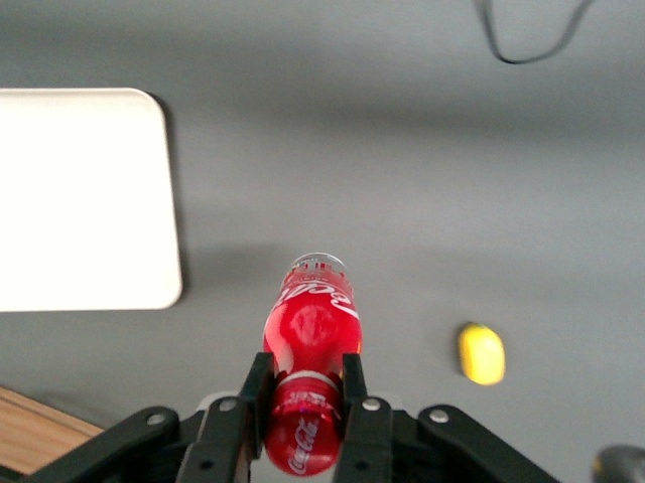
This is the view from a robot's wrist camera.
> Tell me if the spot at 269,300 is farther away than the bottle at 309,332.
yes
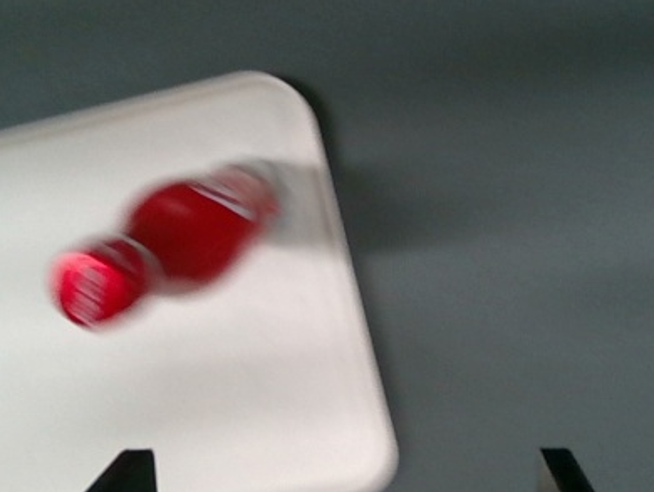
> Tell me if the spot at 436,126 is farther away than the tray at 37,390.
no
